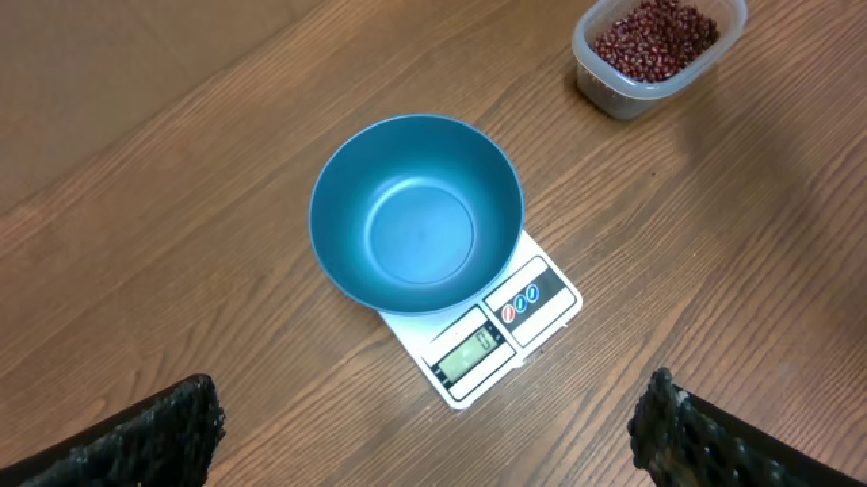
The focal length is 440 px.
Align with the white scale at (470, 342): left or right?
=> right
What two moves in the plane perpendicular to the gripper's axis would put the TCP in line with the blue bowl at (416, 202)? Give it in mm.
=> 18 millimeters left, 75 millimeters down
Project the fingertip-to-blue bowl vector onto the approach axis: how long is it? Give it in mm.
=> about 320 millimeters
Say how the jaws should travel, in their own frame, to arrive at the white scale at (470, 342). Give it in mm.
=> 31 millimeters right, 175 millimeters down, 238 millimeters forward
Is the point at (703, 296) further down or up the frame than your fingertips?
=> up
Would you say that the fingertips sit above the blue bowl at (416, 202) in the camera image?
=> no
